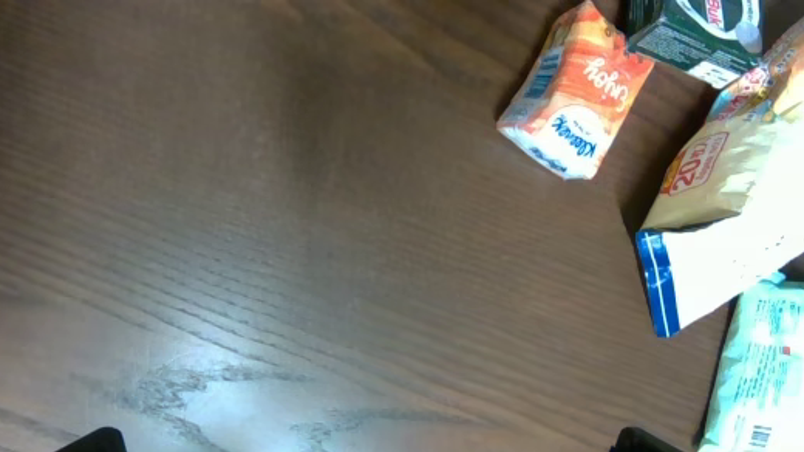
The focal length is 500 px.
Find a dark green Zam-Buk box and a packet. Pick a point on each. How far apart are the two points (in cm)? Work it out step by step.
Dark green Zam-Buk box: at (698, 36), depth ≈ 23.8 cm
Packet: at (565, 115), depth ≈ 24.4 cm
Difference across the image ≈ 7.2 cm
Depth difference = 24.4 - 23.8 = 0.6 cm
Total distance = sqrt(difference across the image^2 + depth difference^2) = sqrt(7.2^2 + 0.6^2) = 7.2 cm
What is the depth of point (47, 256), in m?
0.26
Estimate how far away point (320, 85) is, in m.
0.26
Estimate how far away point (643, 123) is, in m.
0.29
